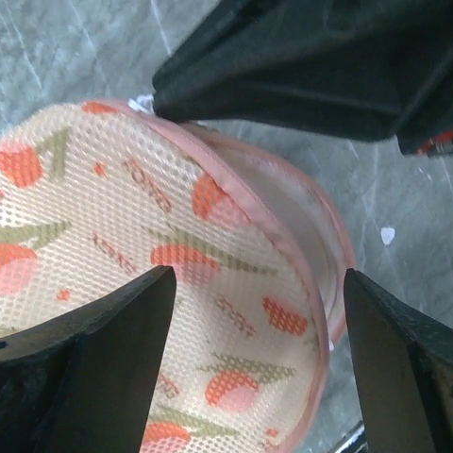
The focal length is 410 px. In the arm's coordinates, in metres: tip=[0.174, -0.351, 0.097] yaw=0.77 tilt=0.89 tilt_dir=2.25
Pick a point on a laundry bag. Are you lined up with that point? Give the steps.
Laundry bag: pixel (108, 192)
Spot straight below the gripper: (258, 276)
Error right in the image ≈ -0.053 m
Error up in the image ≈ 0.030 m
Image right, in the arm's axes = (cos(yaw), sin(yaw)) = (cos(0.77), sin(0.77)) = (0.718, 0.696)
Image up, in the arm's axes = (-sin(yaw), cos(yaw)) = (-0.696, 0.718)
Move = error right × image right + error up × image up = -0.053 × (0.718, 0.696) + 0.030 × (-0.696, 0.718) = (-0.059, -0.015) m
Target = tip + move = (0.174, -0.351) + (-0.059, -0.015) = (0.115, -0.366) m
Distance to move = √((-0.059)² + (-0.015)²) = 0.061 m
Lined up (within 0.02 m)? 0.061 ≥ 0.02, so no
